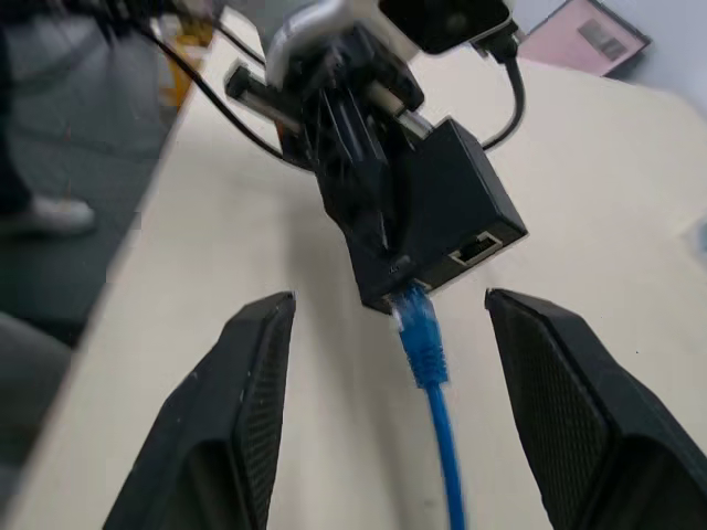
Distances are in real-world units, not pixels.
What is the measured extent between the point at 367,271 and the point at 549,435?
9.9 centimetres

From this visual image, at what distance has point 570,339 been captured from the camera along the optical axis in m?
0.07

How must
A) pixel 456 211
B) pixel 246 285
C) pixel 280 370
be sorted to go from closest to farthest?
pixel 280 370 < pixel 456 211 < pixel 246 285

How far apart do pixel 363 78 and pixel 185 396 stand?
150 millimetres

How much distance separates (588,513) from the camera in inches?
2.53

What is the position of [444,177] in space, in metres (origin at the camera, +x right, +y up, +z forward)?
(0.033, 0.030, 0.151)

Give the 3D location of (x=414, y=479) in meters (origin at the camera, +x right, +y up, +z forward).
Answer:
(0.031, -0.101, 0.203)

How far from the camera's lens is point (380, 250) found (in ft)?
0.52

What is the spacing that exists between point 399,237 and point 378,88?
6.8 cm

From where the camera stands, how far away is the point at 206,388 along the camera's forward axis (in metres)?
0.07

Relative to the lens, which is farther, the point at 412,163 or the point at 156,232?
the point at 156,232

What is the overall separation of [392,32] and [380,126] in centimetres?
3.8

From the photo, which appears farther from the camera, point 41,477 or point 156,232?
point 156,232

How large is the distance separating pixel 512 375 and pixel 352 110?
118 mm

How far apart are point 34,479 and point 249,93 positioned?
169 millimetres

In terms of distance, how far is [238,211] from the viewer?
0.28 metres

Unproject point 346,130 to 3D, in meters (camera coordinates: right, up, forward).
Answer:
(0.000, 0.050, 0.165)

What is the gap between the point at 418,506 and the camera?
19.5 centimetres

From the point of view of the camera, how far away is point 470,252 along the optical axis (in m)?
0.14

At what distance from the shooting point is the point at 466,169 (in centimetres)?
14.5

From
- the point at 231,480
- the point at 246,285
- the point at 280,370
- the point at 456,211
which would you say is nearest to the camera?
the point at 231,480

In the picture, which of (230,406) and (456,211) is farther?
(456,211)

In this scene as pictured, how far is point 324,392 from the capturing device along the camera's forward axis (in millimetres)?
220
